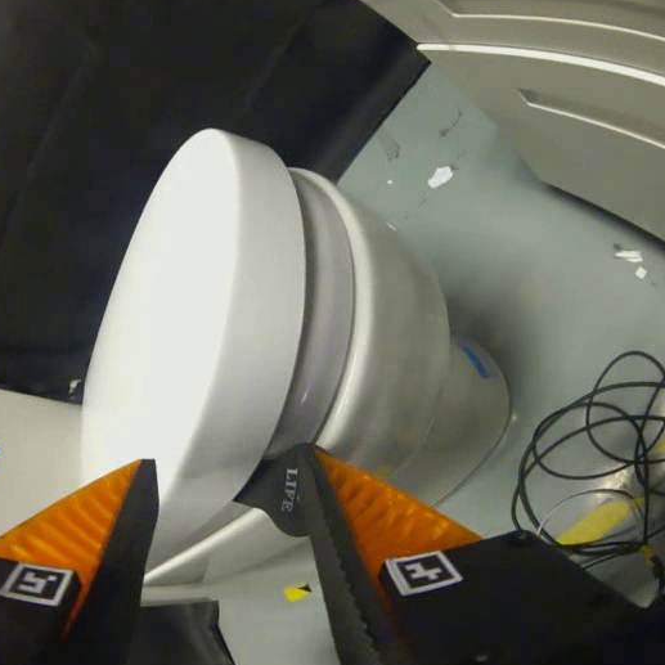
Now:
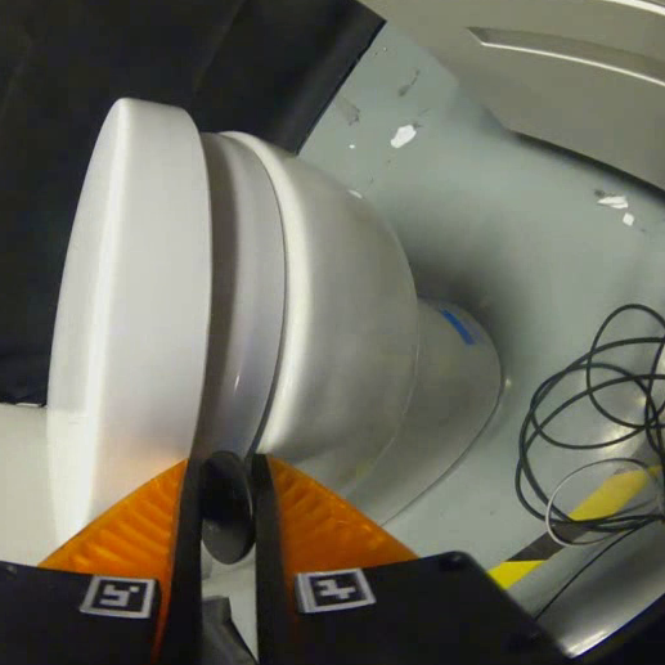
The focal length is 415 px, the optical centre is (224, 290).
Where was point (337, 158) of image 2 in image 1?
[374, 192]
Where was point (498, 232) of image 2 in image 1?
[519, 275]
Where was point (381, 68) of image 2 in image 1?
[424, 108]
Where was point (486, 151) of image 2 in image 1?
[517, 197]
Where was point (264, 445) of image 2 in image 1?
[318, 448]
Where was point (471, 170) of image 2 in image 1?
[500, 214]
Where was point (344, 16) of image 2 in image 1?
[391, 53]
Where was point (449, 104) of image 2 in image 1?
[486, 150]
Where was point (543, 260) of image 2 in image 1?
[557, 304]
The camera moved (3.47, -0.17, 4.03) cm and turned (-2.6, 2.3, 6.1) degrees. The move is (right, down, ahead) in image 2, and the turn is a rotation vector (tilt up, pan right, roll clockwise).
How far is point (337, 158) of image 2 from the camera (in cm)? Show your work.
Same point in image 1: (374, 192)
Lens distortion: too large to triangulate
Depth ≈ 102.8 cm
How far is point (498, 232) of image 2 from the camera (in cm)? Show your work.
Same point in image 1: (519, 275)
Lens distortion: too large to triangulate
Depth ≈ 56.4 cm
